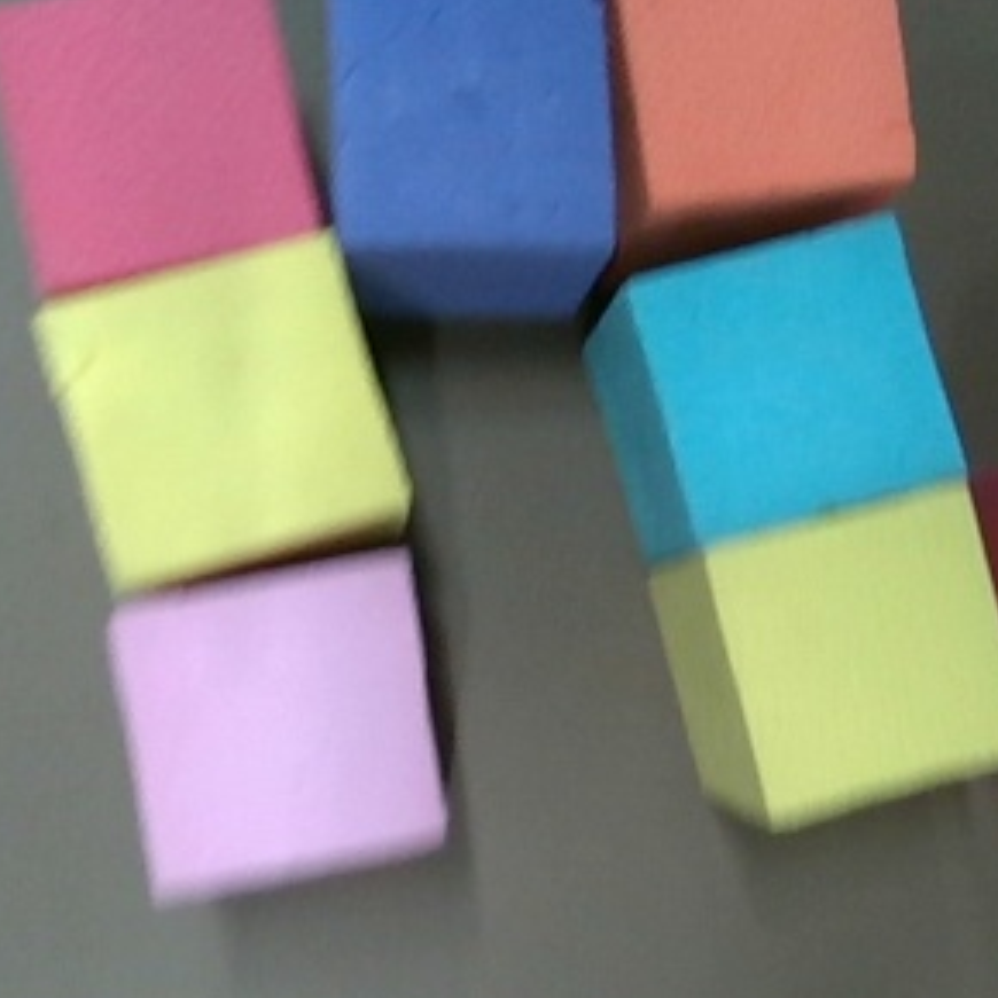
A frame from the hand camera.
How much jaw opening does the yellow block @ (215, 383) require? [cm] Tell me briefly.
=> To grasp the yellow block @ (215, 383), the gripper must open about 6.4 cm.
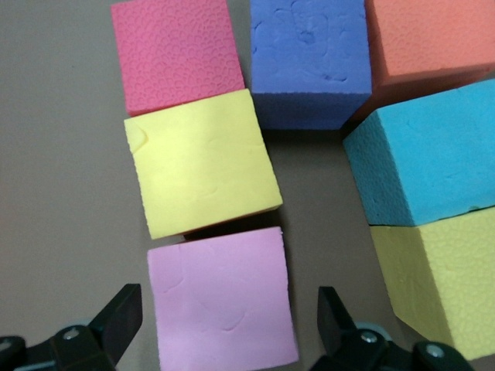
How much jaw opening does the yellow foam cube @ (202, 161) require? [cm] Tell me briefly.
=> To grasp the yellow foam cube @ (202, 161), the gripper must open about 6.1 cm.
